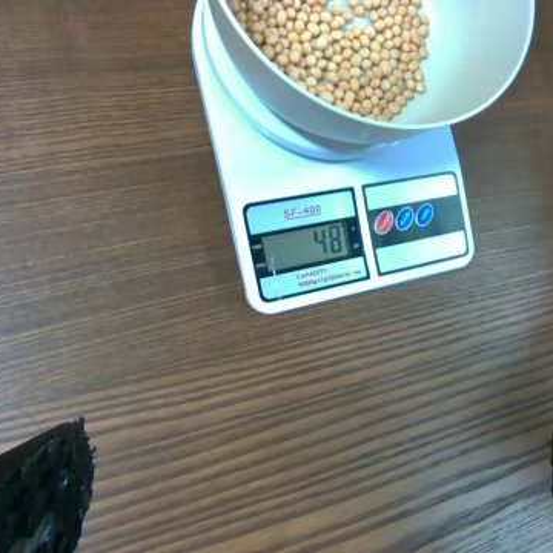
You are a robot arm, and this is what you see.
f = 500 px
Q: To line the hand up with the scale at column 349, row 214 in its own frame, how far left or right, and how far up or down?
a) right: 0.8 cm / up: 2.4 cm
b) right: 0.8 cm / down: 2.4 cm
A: b
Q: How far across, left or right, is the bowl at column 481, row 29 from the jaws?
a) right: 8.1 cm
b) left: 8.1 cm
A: a
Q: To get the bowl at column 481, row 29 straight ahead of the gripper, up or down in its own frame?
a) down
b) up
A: b
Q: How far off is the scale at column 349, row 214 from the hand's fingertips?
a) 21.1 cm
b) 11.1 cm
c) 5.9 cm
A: a
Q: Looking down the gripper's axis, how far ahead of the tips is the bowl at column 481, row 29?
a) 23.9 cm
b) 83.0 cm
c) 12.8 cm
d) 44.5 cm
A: a
